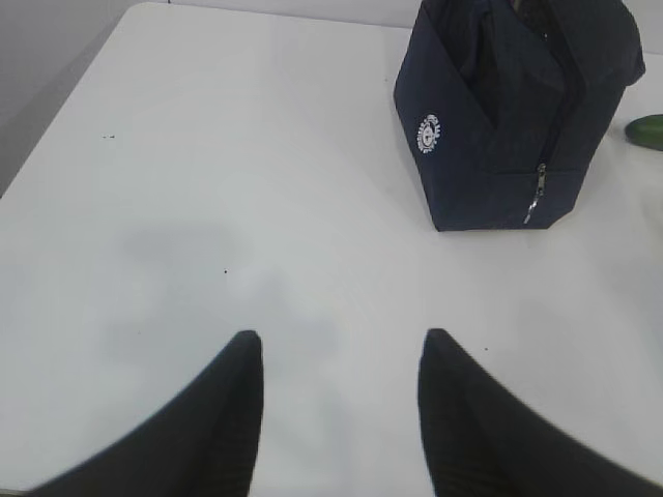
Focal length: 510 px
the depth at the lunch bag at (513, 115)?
I'd estimate 33.6 centimeters.
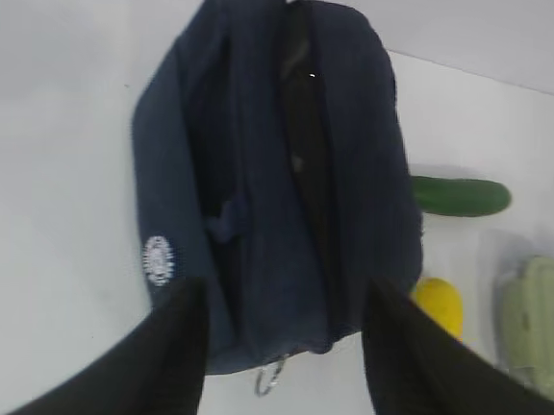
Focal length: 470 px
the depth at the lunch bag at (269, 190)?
I'd estimate 25.2 centimeters.
